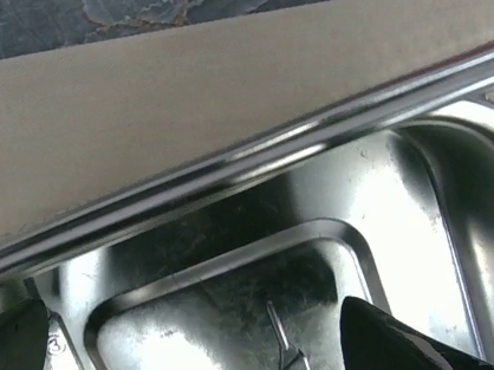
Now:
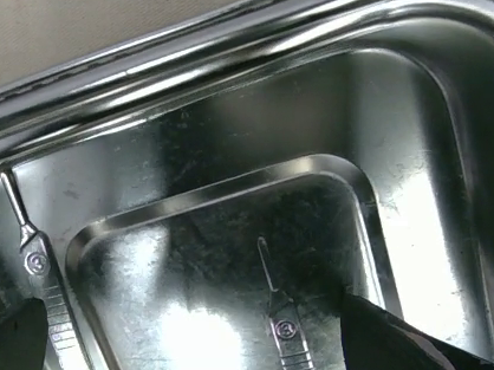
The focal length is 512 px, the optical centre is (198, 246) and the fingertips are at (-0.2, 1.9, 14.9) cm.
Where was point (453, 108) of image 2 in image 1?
[436, 171]
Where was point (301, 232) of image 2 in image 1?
[308, 291]
